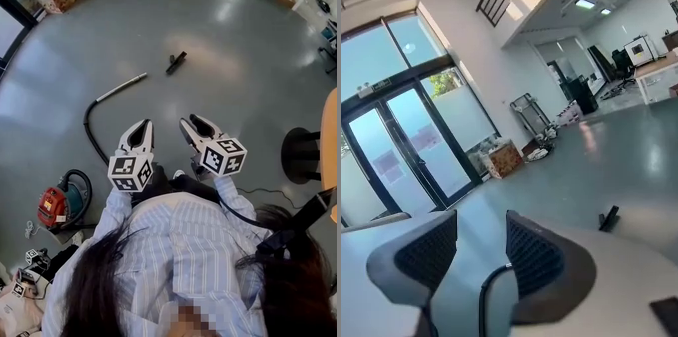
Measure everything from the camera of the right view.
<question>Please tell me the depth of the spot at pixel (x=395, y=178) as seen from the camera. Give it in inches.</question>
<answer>85.8</answer>
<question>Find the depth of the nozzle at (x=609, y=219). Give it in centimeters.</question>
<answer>99.6</answer>
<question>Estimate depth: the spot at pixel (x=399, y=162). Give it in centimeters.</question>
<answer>220.0</answer>
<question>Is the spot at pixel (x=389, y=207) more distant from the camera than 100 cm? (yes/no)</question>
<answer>yes</answer>
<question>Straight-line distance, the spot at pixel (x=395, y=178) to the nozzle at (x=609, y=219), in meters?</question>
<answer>2.878</answer>
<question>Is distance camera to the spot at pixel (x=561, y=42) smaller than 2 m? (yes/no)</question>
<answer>no</answer>
